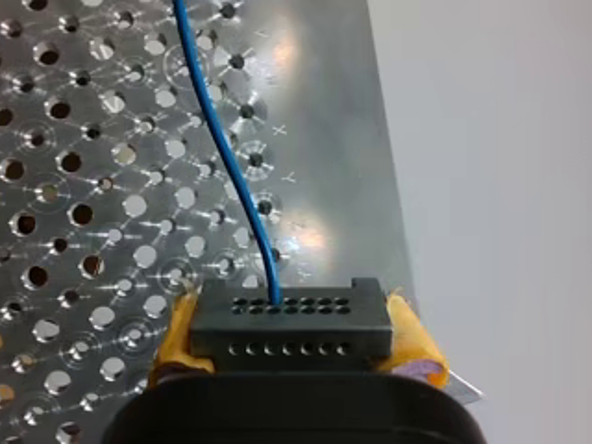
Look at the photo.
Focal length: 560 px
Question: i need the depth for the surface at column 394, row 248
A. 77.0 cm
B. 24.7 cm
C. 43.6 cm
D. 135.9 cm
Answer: B

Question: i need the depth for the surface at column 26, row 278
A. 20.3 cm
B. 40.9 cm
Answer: A

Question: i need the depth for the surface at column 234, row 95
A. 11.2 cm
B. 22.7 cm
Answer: B

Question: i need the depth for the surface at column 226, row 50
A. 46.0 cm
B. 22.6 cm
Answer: B

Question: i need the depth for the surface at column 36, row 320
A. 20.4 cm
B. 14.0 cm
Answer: A

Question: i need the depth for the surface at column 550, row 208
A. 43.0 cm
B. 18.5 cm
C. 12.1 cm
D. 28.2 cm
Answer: D

